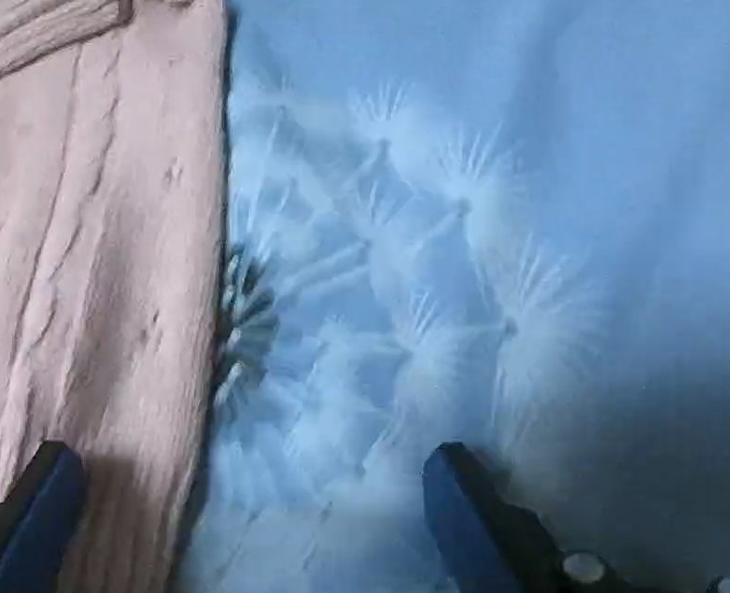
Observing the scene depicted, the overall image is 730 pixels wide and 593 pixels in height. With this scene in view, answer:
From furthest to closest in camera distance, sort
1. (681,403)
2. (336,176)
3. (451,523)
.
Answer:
(336,176), (681,403), (451,523)

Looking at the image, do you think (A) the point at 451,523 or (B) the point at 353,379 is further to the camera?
(B) the point at 353,379

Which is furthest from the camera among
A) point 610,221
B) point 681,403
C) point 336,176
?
point 336,176

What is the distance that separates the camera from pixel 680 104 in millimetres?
158

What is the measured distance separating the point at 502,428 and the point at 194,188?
113mm

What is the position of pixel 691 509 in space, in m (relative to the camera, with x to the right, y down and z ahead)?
(0.078, 0.047, 0.111)

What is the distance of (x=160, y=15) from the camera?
0.21m

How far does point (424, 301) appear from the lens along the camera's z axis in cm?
14.6

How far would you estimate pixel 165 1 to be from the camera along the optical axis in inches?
8.45

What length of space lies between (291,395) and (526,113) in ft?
0.36

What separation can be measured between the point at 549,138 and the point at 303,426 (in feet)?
0.35

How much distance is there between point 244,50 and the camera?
19.9cm

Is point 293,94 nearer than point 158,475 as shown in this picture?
No

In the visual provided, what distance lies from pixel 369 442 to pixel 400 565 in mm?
30

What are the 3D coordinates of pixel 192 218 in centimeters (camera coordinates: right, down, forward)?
(-5.0, -2.3, 16.3)

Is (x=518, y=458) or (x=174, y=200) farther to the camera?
(x=174, y=200)

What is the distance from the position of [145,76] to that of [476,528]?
7.40 inches

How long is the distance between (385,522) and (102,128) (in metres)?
0.16

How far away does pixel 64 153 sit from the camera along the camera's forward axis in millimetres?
185

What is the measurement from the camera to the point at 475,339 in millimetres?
140

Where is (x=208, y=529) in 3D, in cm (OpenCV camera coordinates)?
(-3.6, 5.6, 12.6)

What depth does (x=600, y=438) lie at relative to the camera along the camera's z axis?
0.12 m

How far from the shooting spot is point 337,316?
0.15 m
